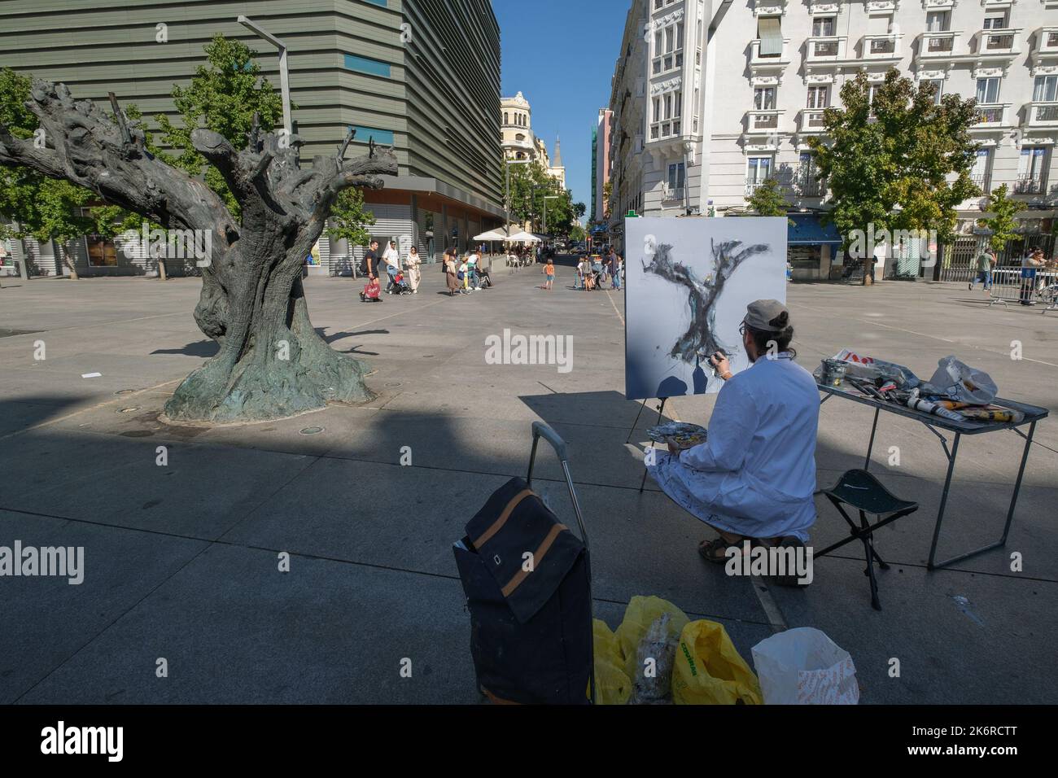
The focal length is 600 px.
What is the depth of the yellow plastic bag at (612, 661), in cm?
249.2
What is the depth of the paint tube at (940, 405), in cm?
379.1
